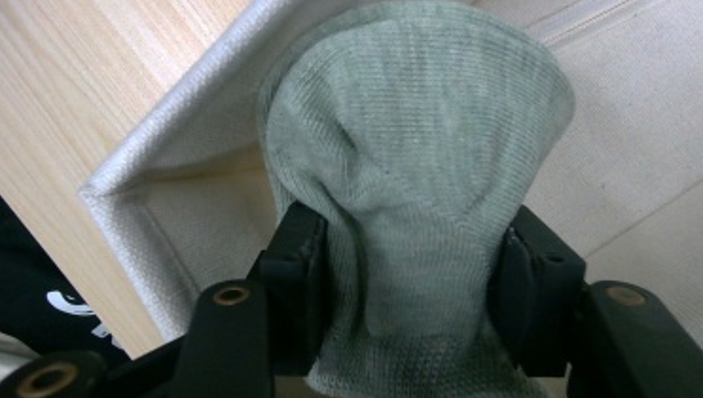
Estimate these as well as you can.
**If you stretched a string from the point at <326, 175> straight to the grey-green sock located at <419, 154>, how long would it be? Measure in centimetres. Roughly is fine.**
around 2 centimeters

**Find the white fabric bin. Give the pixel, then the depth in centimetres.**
<171, 154>, 8 centimeters

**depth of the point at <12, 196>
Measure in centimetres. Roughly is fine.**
around 21 centimeters

